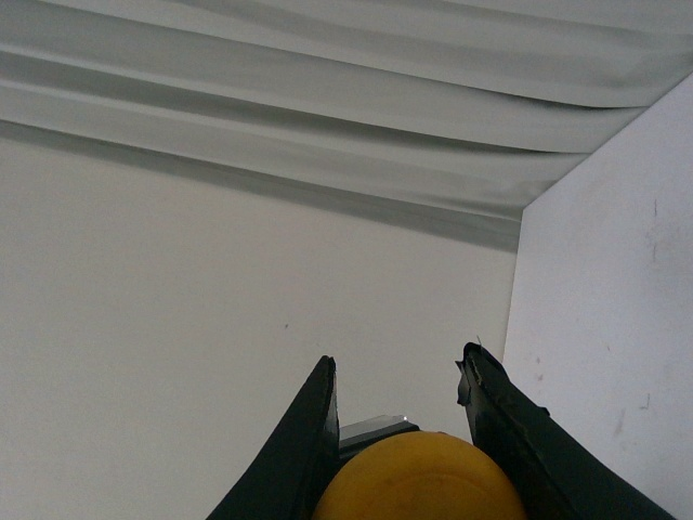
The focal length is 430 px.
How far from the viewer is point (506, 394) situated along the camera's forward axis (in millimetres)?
80

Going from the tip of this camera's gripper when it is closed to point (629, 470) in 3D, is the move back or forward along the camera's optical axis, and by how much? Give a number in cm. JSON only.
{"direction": "forward", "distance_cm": 34.6}

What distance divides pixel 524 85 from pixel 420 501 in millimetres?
539

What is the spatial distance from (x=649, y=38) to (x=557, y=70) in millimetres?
84

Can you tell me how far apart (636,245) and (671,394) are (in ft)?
0.60

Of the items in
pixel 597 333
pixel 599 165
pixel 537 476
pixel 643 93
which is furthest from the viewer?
pixel 599 165

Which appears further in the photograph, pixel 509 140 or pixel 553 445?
pixel 509 140

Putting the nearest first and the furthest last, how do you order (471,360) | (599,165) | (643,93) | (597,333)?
(471,360) < (643,93) < (597,333) < (599,165)

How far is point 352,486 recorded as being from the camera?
2.68 inches

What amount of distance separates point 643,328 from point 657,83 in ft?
0.91

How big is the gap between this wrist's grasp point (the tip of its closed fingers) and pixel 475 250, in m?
0.88

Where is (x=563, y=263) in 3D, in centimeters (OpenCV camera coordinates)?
(34.2, -0.3, 67.8)

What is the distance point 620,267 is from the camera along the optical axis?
1.743 ft

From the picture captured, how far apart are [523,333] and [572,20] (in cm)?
53.4

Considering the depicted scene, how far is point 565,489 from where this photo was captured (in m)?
0.06

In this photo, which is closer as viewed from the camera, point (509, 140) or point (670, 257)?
point (670, 257)

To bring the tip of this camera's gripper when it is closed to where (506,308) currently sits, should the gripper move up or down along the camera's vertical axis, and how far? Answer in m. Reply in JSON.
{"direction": "down", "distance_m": 0.068}

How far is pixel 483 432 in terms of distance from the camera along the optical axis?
0.09 meters

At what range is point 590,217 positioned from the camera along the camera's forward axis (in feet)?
2.04

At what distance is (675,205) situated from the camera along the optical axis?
0.46 m

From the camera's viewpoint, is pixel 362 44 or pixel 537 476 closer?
pixel 537 476

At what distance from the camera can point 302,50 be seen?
1.588ft

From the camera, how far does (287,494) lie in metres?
0.06

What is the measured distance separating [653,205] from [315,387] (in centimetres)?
55.1

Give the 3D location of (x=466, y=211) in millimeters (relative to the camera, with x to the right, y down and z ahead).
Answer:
(259, -117, 937)

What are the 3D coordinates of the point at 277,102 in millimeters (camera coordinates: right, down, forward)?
(-96, -225, 593)

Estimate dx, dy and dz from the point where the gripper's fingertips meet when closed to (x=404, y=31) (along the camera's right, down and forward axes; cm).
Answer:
(5.1, -26.3, 34.1)
